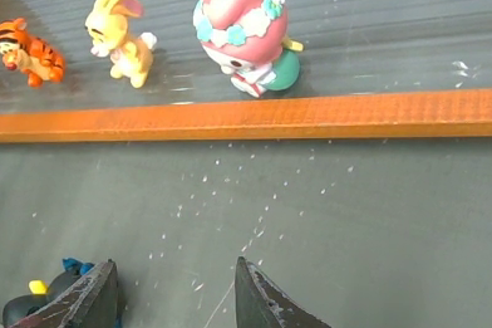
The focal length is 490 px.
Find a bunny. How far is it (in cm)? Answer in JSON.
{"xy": [108, 29], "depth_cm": 27.1}
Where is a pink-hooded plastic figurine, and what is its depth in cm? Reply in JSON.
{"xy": [240, 14], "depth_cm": 21.0}
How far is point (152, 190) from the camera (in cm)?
28.5
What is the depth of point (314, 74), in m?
0.26
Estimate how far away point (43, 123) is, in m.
0.32
